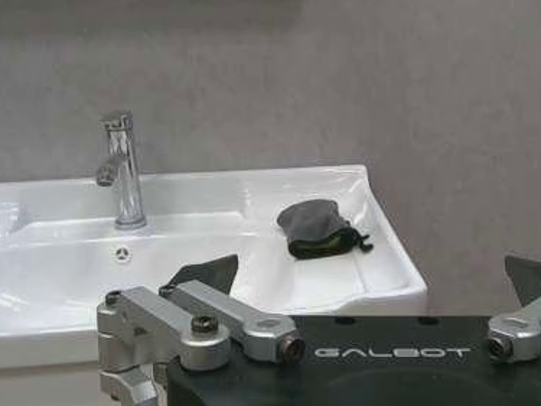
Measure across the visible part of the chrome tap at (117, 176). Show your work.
True size ≈ 19.3 cm
Opposite edges: (109, 115), (125, 229)
Apparent size = √((125 - 109)² + (229 - 115)²) = 115 px
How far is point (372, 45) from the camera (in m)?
1.00
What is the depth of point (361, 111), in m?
1.02
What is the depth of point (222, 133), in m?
1.00
